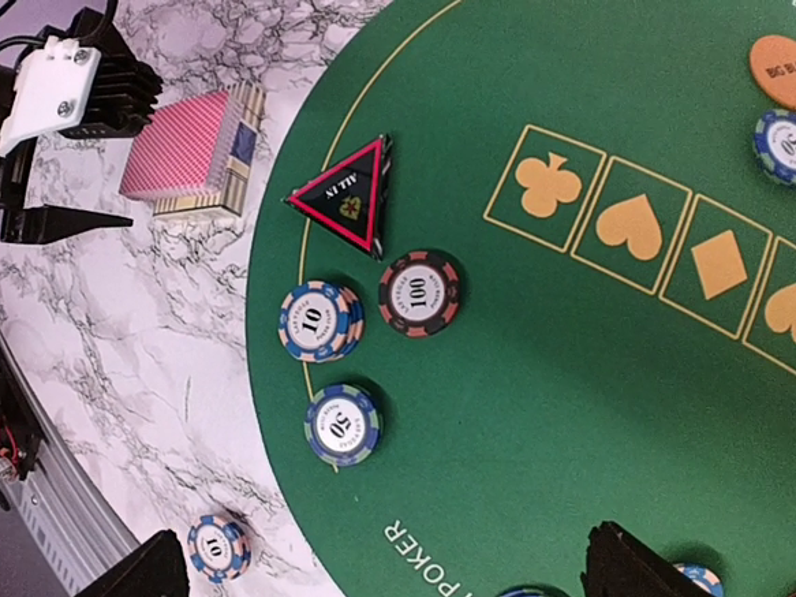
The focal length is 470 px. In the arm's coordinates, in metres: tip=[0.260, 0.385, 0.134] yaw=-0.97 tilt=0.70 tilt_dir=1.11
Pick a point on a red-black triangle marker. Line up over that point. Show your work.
Red-black triangle marker: at (344, 198)
Spot straight below the gripper: (485, 473)
Offset right in the picture: about -0.066 m
Offset up in the picture: about 0.136 m
Picture right, in the arm's axes = (cos(yaw), sin(yaw)) = (cos(-0.97), sin(-0.97)) = (0.565, -0.825)
Picture up, in the arm's axes = (-sin(yaw), cos(yaw)) = (0.825, 0.565)
Move = offset right * picture right + offset up * picture up = -0.066 * (0.565, -0.825) + 0.136 * (0.825, 0.565) = (0.075, 0.131) m
Goal = tip + move = (0.260, 0.385) + (0.075, 0.131) = (0.335, 0.516) m
Distance to move = sqrt(0.075^2 + 0.131^2) = 0.151 m
Lined up before moving (within 0.02 m)? 0.151 >= 0.02, so no
